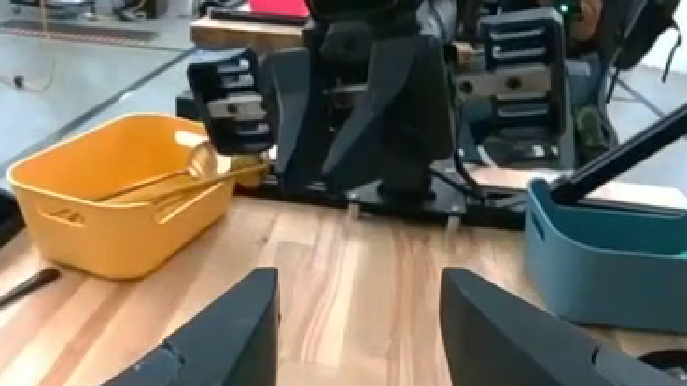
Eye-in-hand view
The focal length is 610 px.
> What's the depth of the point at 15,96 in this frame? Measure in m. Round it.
Approx. 3.46 m.
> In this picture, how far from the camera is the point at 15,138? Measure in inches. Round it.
Approx. 114 in.
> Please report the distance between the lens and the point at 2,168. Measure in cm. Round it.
Approx. 258 cm.
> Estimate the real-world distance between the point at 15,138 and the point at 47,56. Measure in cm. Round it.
Approx. 163 cm.
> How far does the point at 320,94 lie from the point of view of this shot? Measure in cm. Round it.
Approx. 29 cm.
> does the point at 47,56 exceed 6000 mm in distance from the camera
No.
